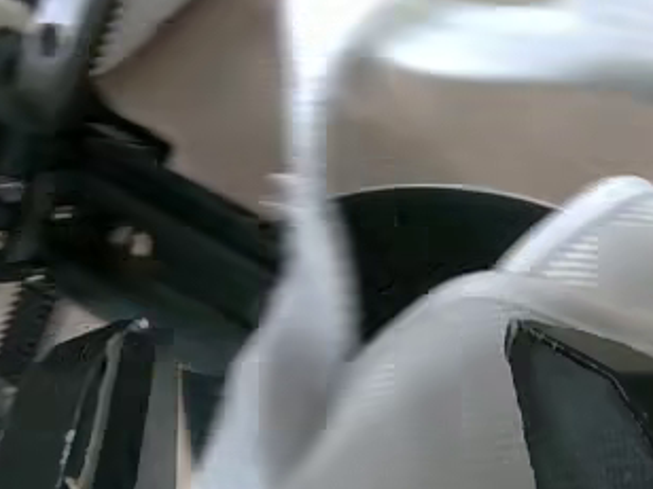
Estimate depth: the spot at (x=645, y=411). Use centimeters. Leave out the unit.
Answer:
7.4
What's the range from the camera to the spot at (x=90, y=255)? Use centimeters. Leave out the unit.
Answer:
16.1
How big is the depth gap between the spot at (x=183, y=219) and the spot at (x=579, y=411)? Use centimeters. Leave out the unit.
Answer:
7.6
From the spot at (x=145, y=428), how far is the spot at (x=579, y=411)? Use centimeters. Leave out the unit.
Answer:
4.3
